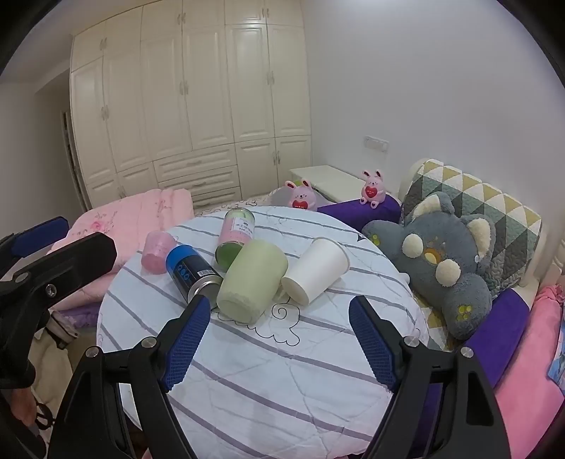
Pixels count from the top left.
Operator: Is the pale green cup near (253, 282) nearer the camera than point (338, 67) is?
Robot: yes
Operator: Can you tell if the grey plush near (441, 254) is closer to the camera than the small pink cup near (157, 252)?
Robot: no
Operator: Can you tell how far point (269, 138) is from the camera, in inches? Tell me briefly.
Robot: Point (269, 138) sits 77.1 inches from the camera.
Operator: What's the distance to point (363, 219) from the camera position, in inches? Tell me briefly.
Robot: Point (363, 219) appears at a camera distance of 33.9 inches.
Operator: dist the small pink cup near (157, 252) to the white paper cup near (315, 270), in inches? Reply in plain English.
Robot: Straight-line distance, the small pink cup near (157, 252) to the white paper cup near (315, 270): 11.1 inches.
Operator: From where the camera is, is the pink-labelled can near (236, 231) the more distant one compared to the white paper cup near (315, 270)?
Robot: yes
Operator: Any idea how far the pale green cup near (253, 282) is from the pink-labelled can near (236, 231), in inches? Answer in a sentence.
Robot: As the crow flies, the pale green cup near (253, 282) to the pink-labelled can near (236, 231) is 5.1 inches.
